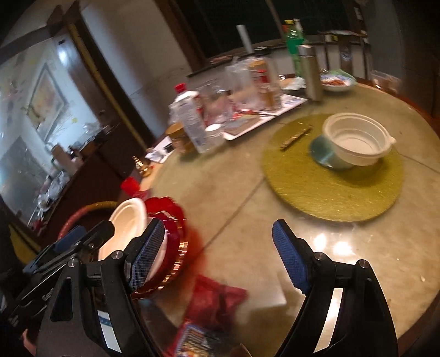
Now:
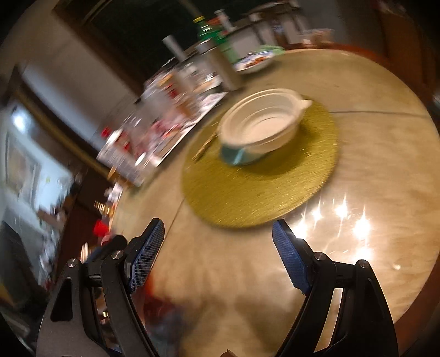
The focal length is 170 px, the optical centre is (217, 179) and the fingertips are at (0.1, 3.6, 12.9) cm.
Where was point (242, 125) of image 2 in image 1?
[336, 134]
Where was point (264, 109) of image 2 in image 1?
[356, 129]
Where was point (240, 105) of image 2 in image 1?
[338, 117]
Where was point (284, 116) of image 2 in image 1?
[371, 143]
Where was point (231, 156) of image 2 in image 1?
[319, 155]
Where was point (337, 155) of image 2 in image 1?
[401, 187]
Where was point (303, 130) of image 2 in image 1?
[380, 160]
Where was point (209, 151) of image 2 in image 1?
[296, 144]
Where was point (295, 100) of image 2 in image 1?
[387, 134]
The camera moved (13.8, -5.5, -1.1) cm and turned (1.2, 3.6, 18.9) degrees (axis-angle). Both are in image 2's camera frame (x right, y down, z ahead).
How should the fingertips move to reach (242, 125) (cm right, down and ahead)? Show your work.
Same point in image 1: (336, 134)
Lens distortion: too large to triangulate
Estimated depth ≈ 31.0 cm
Right of the camera ≈ 4.7 cm
Down from the camera ≈ -10.3 cm
Offset = (right, down, depth) − fingertips = (4.7, -10.3, 31.0) − (0.1, 3.6, 12.9) = (4.6, -13.9, 18.1) cm
Is that point where the fingertips would close? no
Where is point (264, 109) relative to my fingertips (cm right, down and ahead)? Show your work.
Same point in image 1: (356, 129)
Lens distortion: too large to triangulate
Estimated depth ≈ 29.8 cm
Right of the camera ≈ 9.0 cm
Down from the camera ≈ -13.5 cm
Offset = (right, down, depth) − fingertips = (9.0, -13.5, 29.8) − (0.1, 3.6, 12.9) = (8.9, -17.1, 16.9) cm
Is that point where the fingertips would close? no
